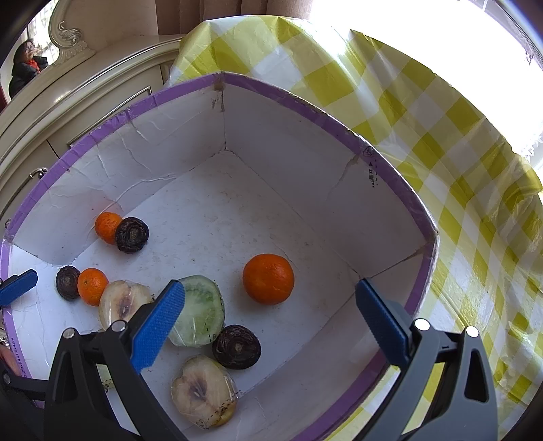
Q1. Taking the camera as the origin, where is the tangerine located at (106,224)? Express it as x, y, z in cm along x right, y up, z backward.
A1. [-17.4, -0.1, -17.3]

